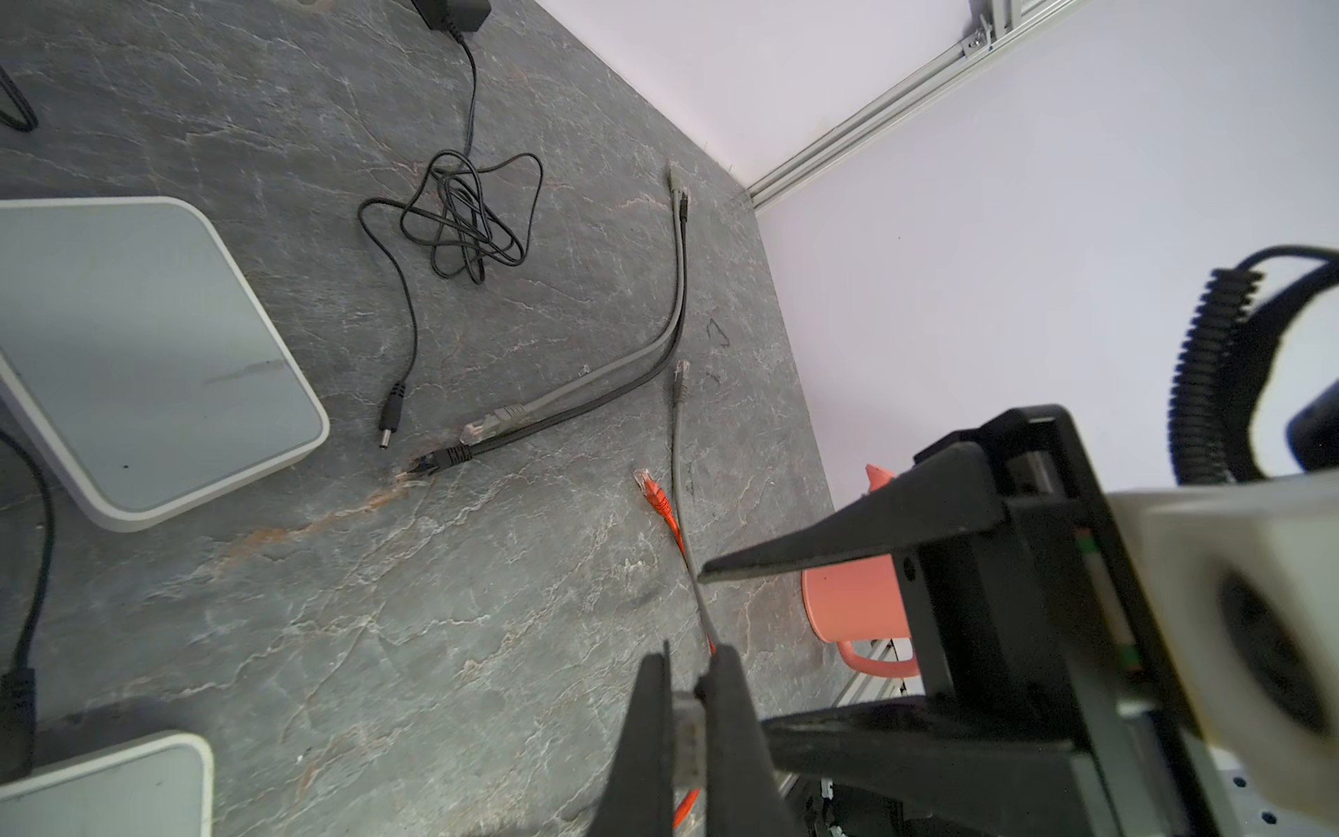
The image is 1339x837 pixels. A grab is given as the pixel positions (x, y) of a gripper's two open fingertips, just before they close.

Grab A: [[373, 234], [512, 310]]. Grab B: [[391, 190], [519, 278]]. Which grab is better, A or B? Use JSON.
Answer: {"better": "B", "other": "misses"}

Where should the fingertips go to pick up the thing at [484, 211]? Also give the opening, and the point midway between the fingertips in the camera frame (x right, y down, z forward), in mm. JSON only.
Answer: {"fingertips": [[434, 273], [484, 186]], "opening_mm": 87, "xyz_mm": [-140, -112, 306]}

